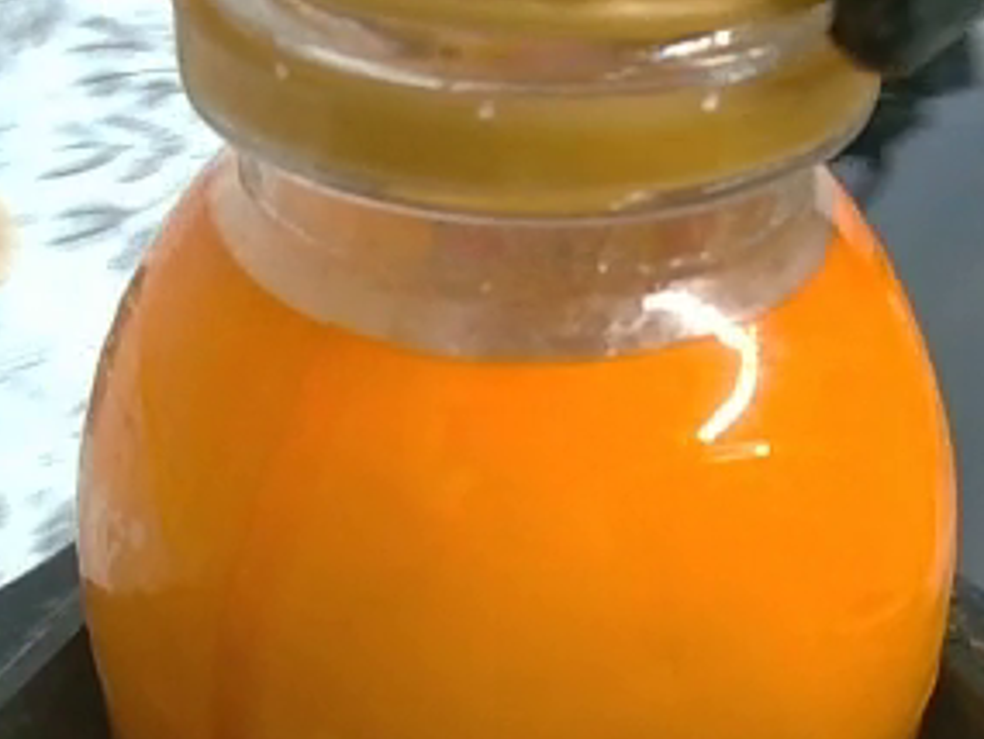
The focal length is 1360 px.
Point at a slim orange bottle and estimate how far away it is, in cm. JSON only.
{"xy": [523, 488], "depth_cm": 7.4}
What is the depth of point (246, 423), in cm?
7.9
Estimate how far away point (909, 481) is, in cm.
8.8
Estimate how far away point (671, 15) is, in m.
0.061
